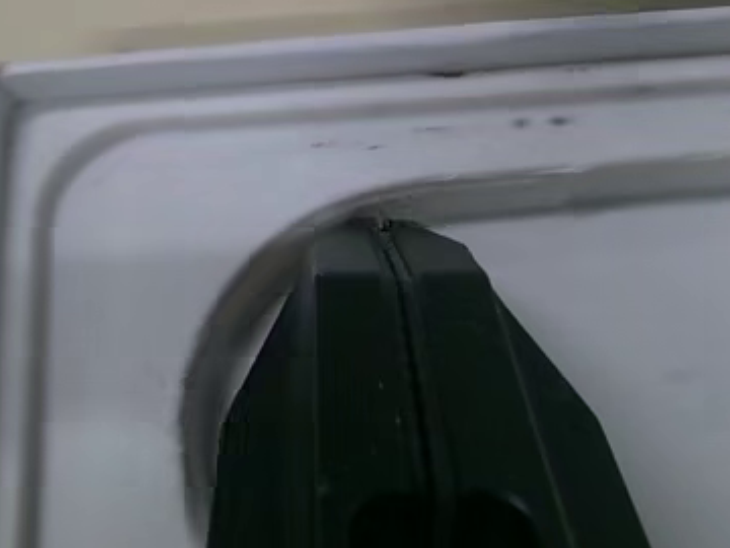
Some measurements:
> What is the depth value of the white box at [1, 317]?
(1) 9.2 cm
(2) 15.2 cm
1
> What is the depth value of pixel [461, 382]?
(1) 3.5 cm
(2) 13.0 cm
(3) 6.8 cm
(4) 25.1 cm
3
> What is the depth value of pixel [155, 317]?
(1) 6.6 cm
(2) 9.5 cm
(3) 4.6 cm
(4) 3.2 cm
2
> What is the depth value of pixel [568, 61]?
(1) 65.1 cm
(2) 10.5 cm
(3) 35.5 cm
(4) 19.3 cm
2
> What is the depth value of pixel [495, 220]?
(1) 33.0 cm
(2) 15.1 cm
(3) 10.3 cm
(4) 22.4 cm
3
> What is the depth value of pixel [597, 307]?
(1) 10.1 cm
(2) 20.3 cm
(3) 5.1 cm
1
